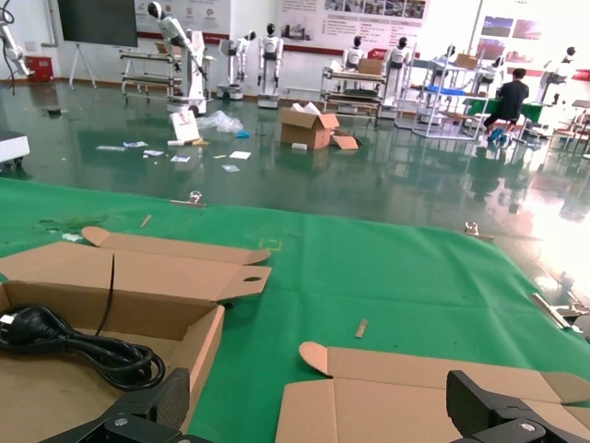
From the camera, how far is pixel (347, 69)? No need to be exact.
5.9 meters
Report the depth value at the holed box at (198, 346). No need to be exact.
0.3 meters
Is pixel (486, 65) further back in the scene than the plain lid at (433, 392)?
yep
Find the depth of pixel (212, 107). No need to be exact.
5.6 meters
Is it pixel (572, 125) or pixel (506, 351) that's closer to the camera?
pixel (506, 351)
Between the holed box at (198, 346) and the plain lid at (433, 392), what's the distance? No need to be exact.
0.2 meters
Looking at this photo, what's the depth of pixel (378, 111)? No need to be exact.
5.8 meters
